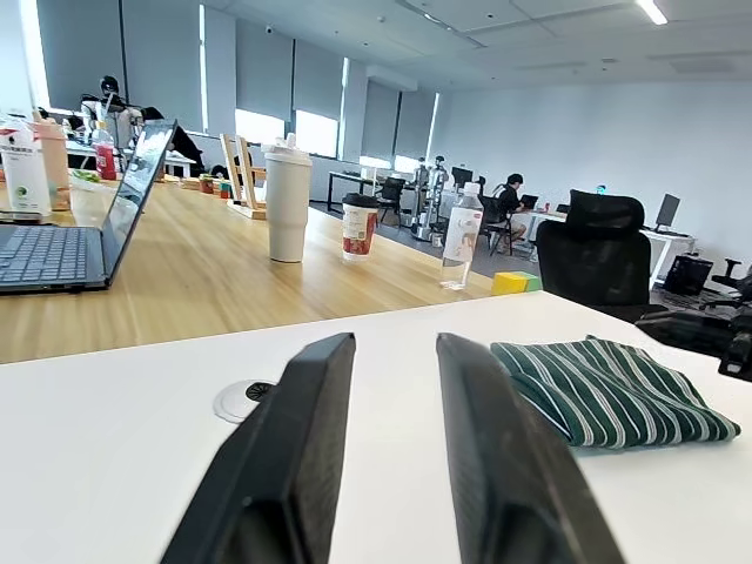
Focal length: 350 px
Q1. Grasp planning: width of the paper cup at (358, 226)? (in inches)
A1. 2.7 in

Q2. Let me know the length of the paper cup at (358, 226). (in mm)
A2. 132 mm

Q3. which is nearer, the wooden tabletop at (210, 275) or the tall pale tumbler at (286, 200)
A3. the wooden tabletop

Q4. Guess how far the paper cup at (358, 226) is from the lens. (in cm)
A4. 74.8 cm

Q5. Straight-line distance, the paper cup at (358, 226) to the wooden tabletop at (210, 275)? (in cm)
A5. 32.2 cm

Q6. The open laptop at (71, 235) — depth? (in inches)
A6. 22.6 in

